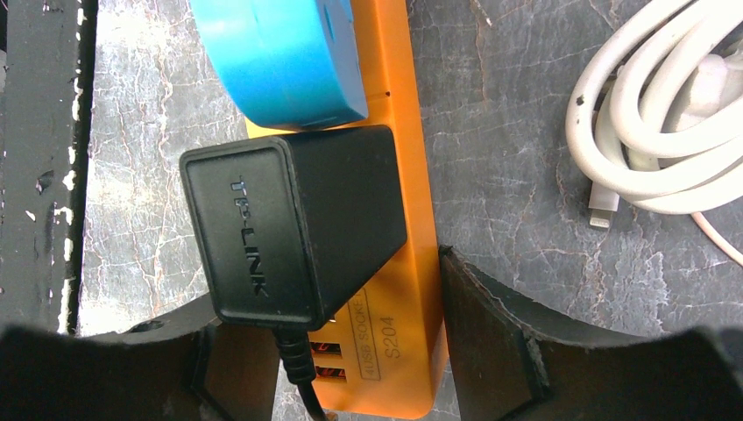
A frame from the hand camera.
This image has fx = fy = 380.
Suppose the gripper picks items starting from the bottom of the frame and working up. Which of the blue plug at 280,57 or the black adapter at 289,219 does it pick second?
The blue plug
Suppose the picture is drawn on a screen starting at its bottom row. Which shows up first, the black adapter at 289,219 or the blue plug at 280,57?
The black adapter
